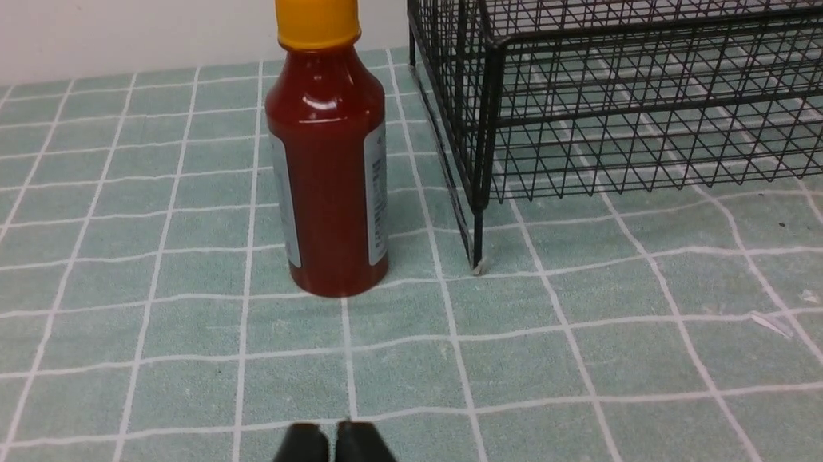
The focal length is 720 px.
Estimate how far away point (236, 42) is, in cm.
55.4
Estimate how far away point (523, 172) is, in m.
0.413
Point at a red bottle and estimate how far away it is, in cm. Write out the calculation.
Location: (327, 168)
Edge pixels: (272, 149), (385, 147)
Span in pixels = sqrt((385 - 272)^2 + (149 - 147)^2) = 113 px
Physical span ≈ 5.0 cm
Depth = focal length * physical span / span in pixels = 720 * 5.0 / 113 = 31.9 cm
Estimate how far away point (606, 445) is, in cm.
28.6
